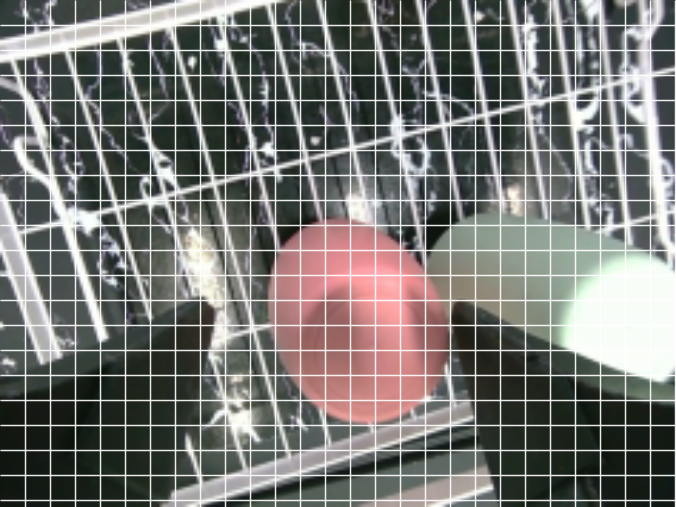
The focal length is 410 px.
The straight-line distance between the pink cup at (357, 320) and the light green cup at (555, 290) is 7.1 cm.
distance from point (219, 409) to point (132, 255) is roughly 11.9 cm
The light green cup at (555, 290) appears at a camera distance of 14.1 cm.
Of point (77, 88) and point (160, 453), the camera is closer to point (160, 453).
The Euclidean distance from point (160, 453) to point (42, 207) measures 21.8 cm.
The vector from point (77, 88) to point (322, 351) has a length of 23.7 cm.
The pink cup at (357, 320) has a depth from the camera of 12.8 cm.
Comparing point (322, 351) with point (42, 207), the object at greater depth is point (42, 207).
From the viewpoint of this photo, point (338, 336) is 12.8 cm away.
